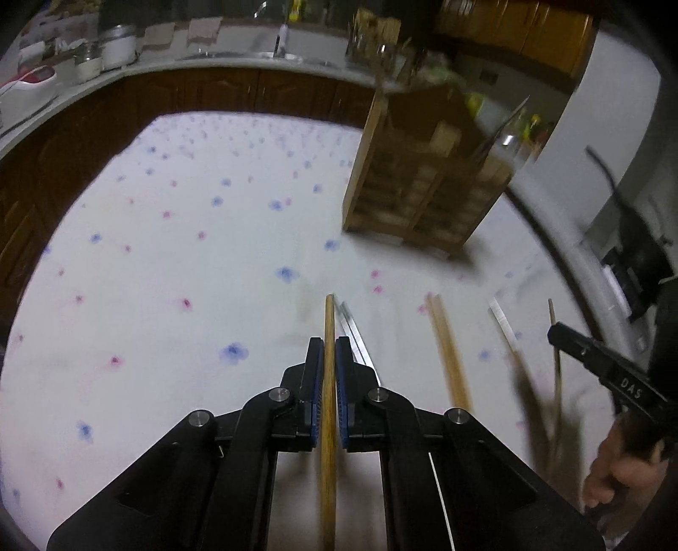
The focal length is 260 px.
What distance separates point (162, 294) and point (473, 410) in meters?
0.267

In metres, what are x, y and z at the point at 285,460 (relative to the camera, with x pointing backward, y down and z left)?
(-0.128, 0.109, 0.024)

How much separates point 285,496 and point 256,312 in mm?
130

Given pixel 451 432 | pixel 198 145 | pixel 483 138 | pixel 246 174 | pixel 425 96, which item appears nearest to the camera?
pixel 451 432

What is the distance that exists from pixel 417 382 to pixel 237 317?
143 millimetres

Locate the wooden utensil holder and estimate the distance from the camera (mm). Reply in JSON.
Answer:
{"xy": [419, 190], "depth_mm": 222}

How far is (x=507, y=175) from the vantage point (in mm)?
192

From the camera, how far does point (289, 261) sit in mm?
224

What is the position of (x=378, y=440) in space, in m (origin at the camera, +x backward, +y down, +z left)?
(-0.067, 0.049, -0.016)

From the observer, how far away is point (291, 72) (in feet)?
2.830

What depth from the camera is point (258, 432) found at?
64mm

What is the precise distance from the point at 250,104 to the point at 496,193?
1.149 m

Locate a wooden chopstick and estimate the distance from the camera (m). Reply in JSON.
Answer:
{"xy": [328, 424], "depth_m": 0.103}

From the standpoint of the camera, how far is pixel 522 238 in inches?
15.21

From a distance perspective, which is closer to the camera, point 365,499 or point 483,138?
point 365,499

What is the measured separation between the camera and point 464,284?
264 millimetres

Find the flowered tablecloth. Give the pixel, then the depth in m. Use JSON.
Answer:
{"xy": [169, 254], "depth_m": 0.196}

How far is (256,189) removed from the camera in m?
0.277

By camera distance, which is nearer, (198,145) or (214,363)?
(214,363)

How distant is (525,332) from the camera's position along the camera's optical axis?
0.794 feet
